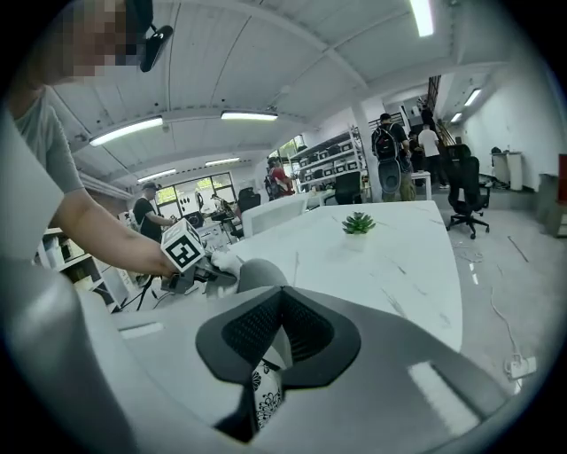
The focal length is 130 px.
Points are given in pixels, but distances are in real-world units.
| point (245, 124) to point (384, 262) dist | 3.97 meters |
| dist point (174, 148) to point (246, 168) | 3.23 meters |
| measured depth of point (384, 262) | 0.22 meters |
| point (246, 168) observed depth | 5.67 meters |
| sensor-to-point (281, 203) distance | 0.67 meters |
| range to point (245, 124) | 2.97 meters |
| farther from viewpoint point (216, 113) vs point (174, 148) | point (174, 148) |
